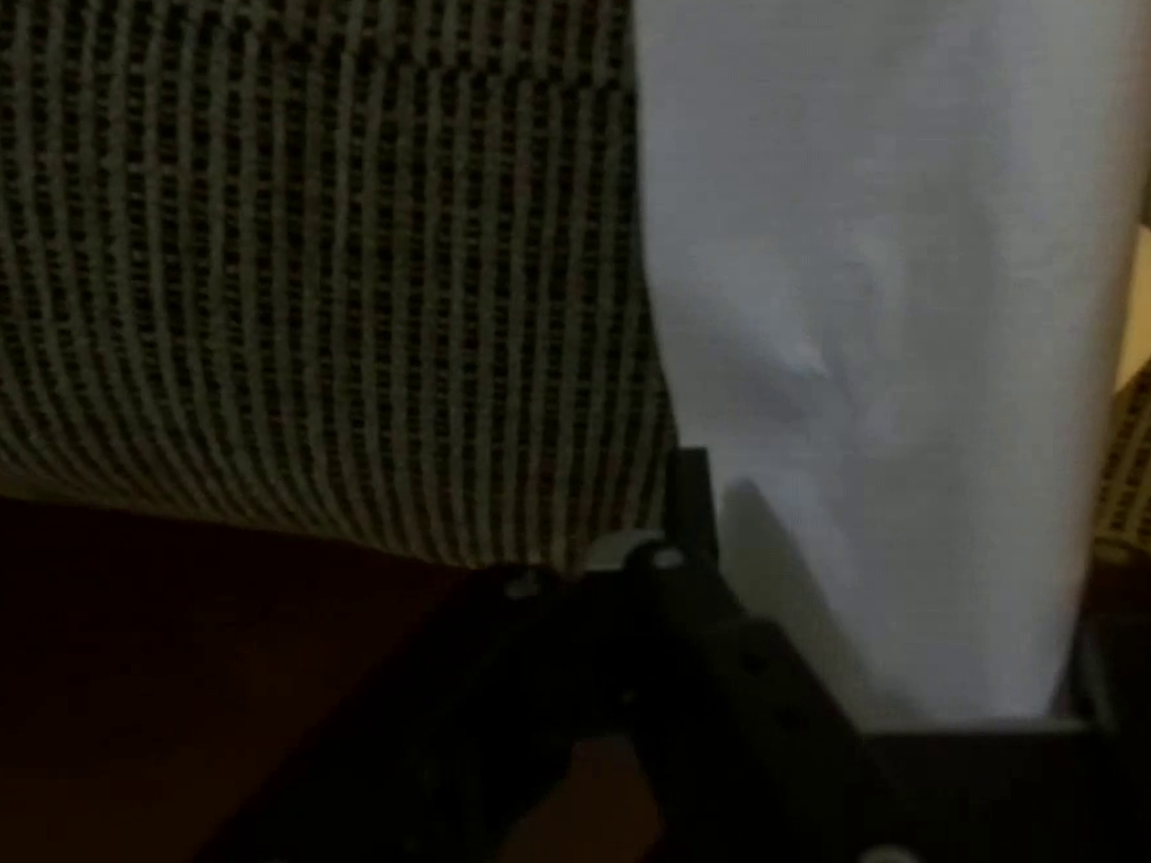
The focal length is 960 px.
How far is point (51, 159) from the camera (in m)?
0.156
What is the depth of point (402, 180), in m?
0.160
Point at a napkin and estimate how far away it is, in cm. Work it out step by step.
Position in the image: (905, 207)
Endpoints: (654, 326), (1120, 326)
Size in pixels = 1120 - 654 = 466 px
Actual size ≈ 6.8 cm
Depth = focal length × actual size / size in pixels = 960 × 6.8 / 466 = 14.0 cm
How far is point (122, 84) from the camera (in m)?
0.153
